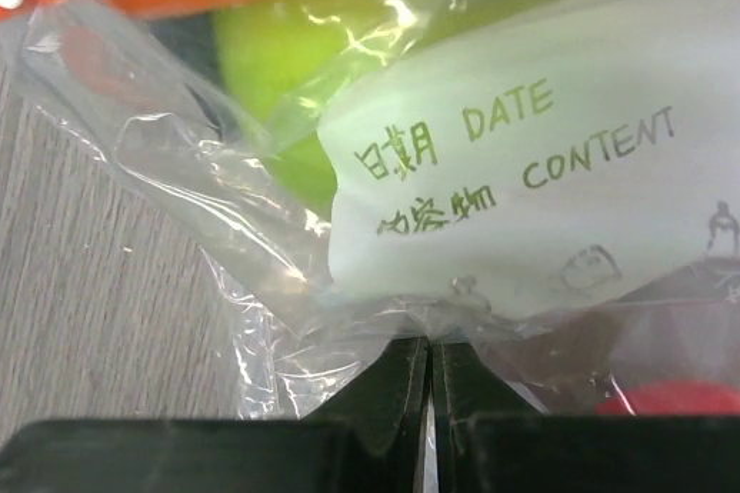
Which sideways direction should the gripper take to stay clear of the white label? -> Left.
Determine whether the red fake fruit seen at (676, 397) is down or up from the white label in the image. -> Down.
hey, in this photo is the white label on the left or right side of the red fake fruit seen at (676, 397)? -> Left.
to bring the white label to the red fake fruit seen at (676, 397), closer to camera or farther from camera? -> Farther.
